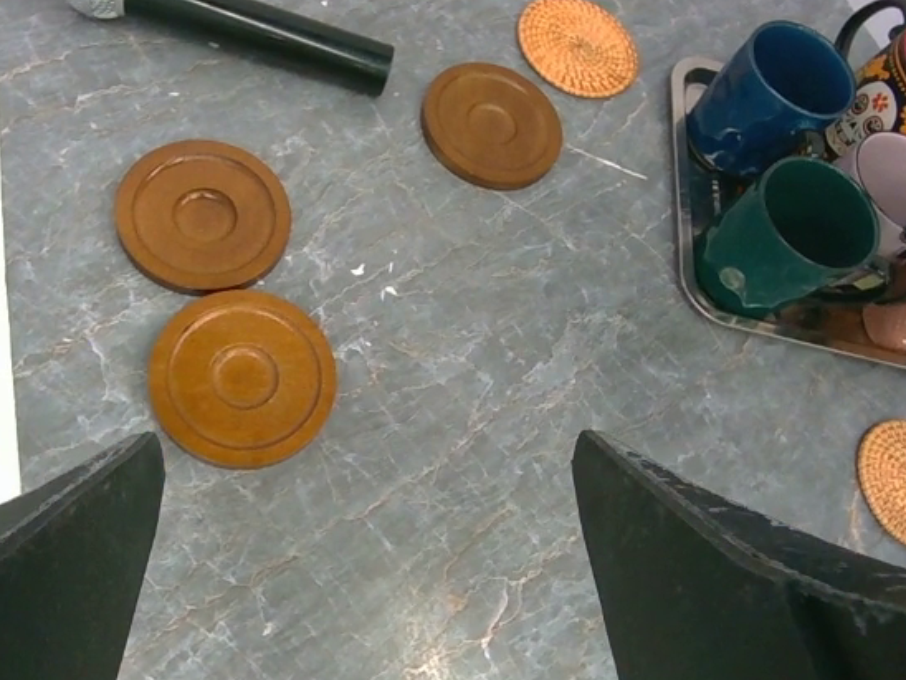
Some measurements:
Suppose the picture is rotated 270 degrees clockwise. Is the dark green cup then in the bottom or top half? Top
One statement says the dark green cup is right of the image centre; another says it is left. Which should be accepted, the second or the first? The first
